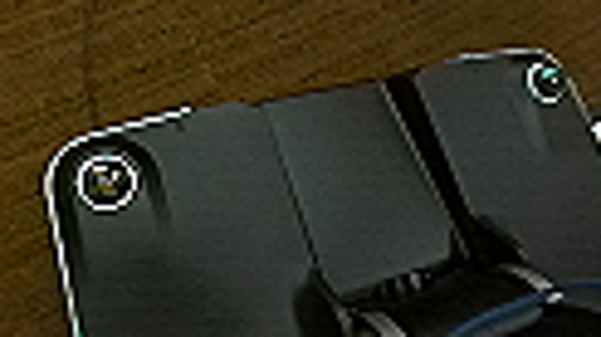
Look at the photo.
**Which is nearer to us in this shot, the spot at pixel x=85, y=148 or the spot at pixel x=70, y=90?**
spot at pixel x=85, y=148

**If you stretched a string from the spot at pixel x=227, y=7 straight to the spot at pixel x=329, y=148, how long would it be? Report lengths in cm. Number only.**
32.4

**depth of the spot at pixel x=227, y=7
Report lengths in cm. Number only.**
69.8

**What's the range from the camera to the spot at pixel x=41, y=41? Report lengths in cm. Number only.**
65.1

